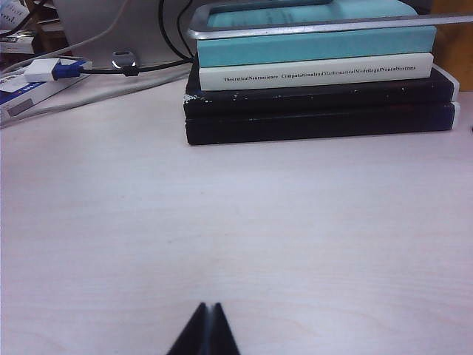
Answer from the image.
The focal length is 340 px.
left/right distance from the fingertips to the books located at <317, 89>
Round it.
Answer: right: 9 centimetres
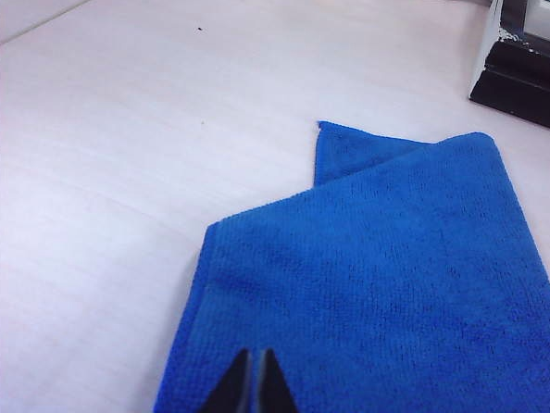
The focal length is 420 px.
left/right distance from the fingertips to the rag located at <393, 283>
Round it.
Answer: right: 5 centimetres
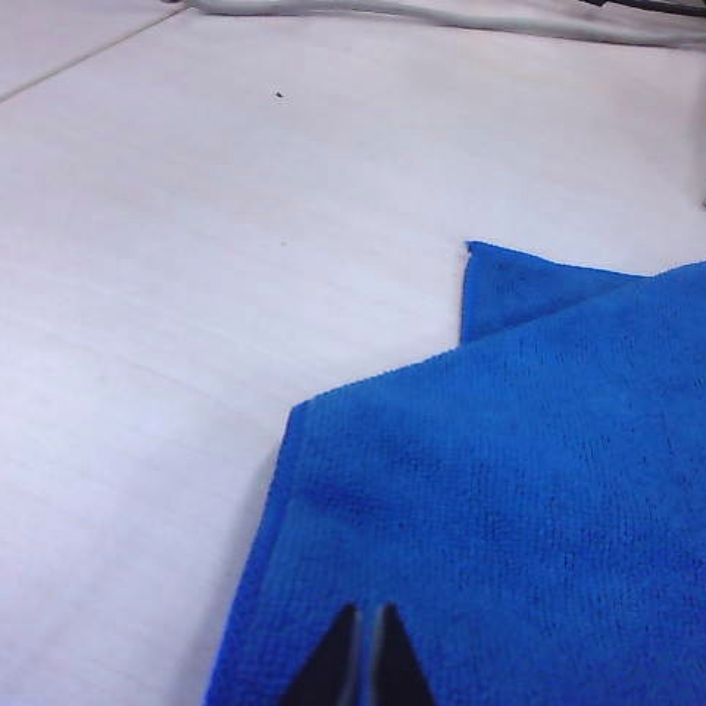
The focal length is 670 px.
left/right distance from the fingertips to the folded rag located at <586, 484>
Round it.
Answer: right: 5 centimetres
